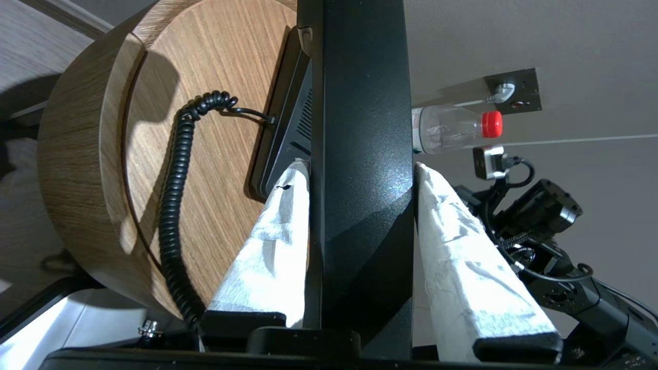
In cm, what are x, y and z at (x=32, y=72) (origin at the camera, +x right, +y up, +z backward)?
(-60.3, 23.5, -67.0)

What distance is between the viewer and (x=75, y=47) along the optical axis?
28.26 inches

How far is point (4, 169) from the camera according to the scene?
2.045 ft

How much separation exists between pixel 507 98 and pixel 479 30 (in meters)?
0.26

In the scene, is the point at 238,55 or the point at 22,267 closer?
the point at 238,55

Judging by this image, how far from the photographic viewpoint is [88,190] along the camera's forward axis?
0.26 meters

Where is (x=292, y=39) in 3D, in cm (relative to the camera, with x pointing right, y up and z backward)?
(-4.6, 17.3, -38.6)

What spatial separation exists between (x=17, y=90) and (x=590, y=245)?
4.076ft

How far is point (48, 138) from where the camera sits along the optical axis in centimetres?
30.7

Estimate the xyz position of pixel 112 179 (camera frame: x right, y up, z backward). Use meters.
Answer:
(-0.165, 0.008, -0.251)

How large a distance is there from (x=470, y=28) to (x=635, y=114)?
54.9 cm

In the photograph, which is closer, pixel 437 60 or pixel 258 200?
pixel 258 200

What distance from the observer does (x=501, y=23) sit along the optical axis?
1.845 feet

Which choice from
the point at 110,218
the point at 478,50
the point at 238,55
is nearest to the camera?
the point at 110,218

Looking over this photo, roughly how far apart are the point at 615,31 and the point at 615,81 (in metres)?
0.20

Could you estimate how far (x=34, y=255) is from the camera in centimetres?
65.9

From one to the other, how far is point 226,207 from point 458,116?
0.30m

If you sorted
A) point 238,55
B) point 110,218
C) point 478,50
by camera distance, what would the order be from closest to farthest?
point 110,218
point 238,55
point 478,50

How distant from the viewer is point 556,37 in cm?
59.6

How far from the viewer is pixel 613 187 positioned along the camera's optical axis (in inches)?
30.87

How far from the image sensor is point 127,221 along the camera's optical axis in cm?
26.0

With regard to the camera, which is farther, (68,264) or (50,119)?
(68,264)

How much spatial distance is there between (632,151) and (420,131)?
0.69 m
